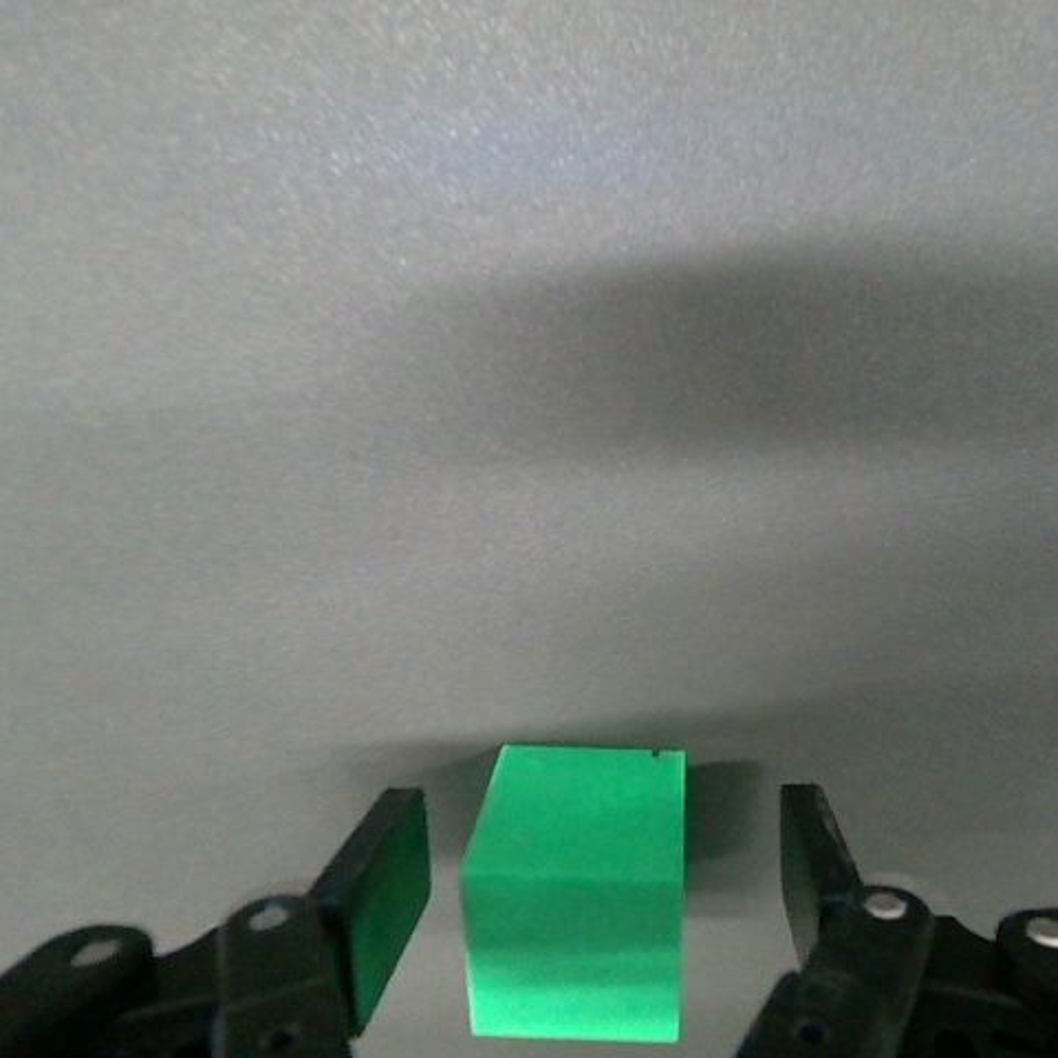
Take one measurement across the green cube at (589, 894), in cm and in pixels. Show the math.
Actual size ≈ 3.4 cm
Edges: (460, 890), (683, 897)
Size in pixels = √((683 - 460)² + (897 - 890)²) = 223 px
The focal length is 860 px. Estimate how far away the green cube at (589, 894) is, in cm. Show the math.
Depth = focal length × actual size / size in pixels = 860 × 3.4 / 223 = 13.1 cm
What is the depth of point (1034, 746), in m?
0.154
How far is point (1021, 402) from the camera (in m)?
0.133
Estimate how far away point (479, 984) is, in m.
0.134
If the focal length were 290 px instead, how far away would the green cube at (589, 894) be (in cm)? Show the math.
Depth = focal length × actual size / size in pixels = 290 × 3.4 / 223 = 4.4 cm
